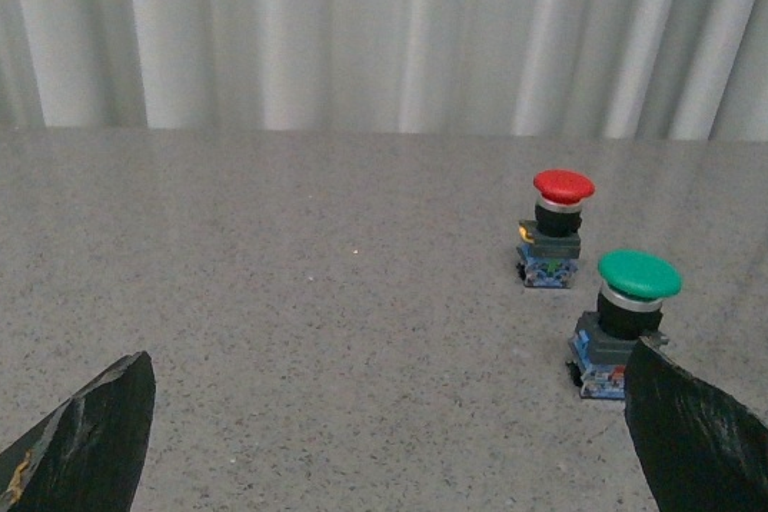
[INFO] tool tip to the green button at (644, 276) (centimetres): 22
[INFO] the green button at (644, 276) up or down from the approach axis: down
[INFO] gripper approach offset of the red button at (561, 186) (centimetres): 26
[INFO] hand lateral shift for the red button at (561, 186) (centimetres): right by 14
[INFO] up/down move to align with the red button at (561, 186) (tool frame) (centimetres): down by 8
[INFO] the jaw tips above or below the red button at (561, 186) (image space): below
